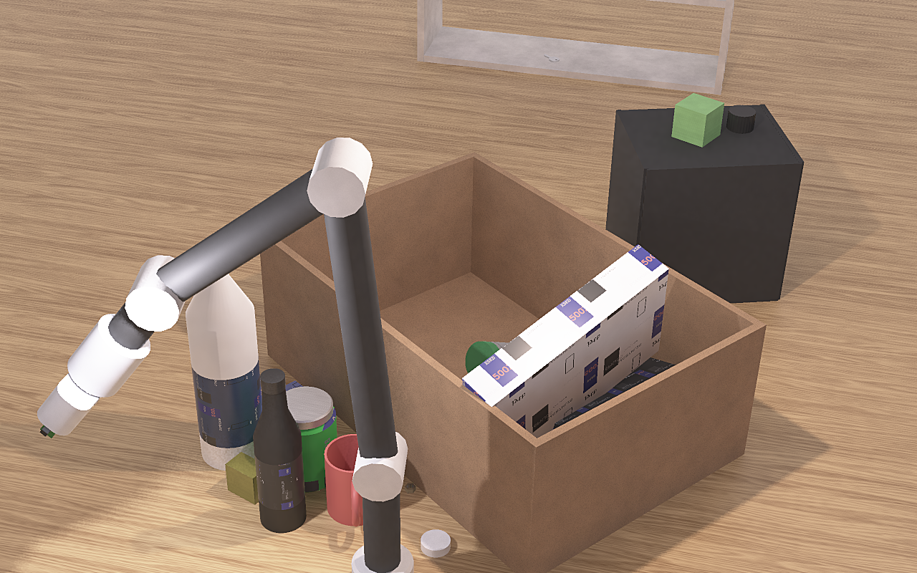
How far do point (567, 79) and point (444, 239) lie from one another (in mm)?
846

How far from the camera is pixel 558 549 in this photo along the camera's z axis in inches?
66.16

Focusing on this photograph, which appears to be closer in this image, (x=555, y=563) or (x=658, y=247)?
(x=555, y=563)

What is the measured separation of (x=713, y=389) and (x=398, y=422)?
1.357 feet

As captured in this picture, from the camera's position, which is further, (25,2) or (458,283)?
(25,2)

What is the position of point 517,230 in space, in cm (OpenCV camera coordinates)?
(9.2, -8.6, 210.8)

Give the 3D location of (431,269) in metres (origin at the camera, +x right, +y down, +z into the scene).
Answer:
(-0.043, -0.027, 2.189)

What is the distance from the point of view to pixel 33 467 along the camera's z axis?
1.836m

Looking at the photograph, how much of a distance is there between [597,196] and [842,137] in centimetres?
56.9

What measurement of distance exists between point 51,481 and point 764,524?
948 millimetres

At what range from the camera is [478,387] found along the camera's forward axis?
63.99 inches

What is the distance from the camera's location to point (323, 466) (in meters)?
1.781

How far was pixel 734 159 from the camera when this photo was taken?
6.788 ft

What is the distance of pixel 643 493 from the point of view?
175.2 cm

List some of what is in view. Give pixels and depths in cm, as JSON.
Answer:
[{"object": "cap", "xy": [741, 119], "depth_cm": 212.7}, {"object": "block", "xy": [242, 477], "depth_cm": 176.8}]

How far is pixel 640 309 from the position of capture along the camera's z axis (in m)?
1.736

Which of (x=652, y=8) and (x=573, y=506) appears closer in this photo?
(x=573, y=506)

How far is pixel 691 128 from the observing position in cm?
209.8
